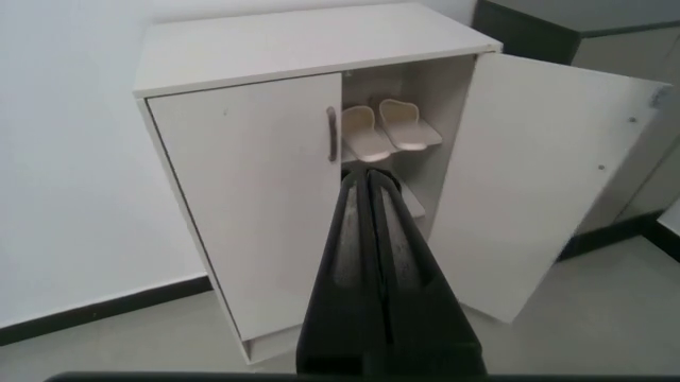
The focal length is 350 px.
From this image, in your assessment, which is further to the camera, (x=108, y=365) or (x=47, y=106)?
(x=108, y=365)

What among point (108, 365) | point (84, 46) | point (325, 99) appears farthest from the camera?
point (108, 365)

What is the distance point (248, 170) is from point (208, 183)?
53mm

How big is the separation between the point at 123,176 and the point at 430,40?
62.7cm

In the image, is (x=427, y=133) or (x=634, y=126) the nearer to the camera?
(x=634, y=126)

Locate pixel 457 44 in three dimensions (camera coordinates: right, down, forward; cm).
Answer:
(15.8, -20.4, 46.3)

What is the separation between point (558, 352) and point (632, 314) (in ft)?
1.011

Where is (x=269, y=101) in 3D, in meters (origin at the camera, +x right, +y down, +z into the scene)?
(-0.083, -0.114, 0.417)

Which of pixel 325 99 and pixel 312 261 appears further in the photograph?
pixel 312 261

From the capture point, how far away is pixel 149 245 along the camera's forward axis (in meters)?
0.834

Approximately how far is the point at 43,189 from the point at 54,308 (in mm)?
382

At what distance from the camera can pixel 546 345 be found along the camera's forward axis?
3.059 feet

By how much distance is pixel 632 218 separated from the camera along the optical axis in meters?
1.258

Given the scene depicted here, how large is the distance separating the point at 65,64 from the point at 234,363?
718 mm

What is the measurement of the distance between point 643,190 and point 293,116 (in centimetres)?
121.7

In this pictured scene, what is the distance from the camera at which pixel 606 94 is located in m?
0.446

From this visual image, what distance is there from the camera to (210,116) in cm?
40.3

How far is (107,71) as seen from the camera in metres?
0.575

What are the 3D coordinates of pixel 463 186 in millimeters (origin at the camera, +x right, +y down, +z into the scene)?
(226, -19, 631)

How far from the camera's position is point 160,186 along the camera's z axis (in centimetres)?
73.8

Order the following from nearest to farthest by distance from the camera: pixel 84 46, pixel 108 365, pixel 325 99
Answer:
pixel 325 99 < pixel 84 46 < pixel 108 365

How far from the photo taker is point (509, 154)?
0.558 meters

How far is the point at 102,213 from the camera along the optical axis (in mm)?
739
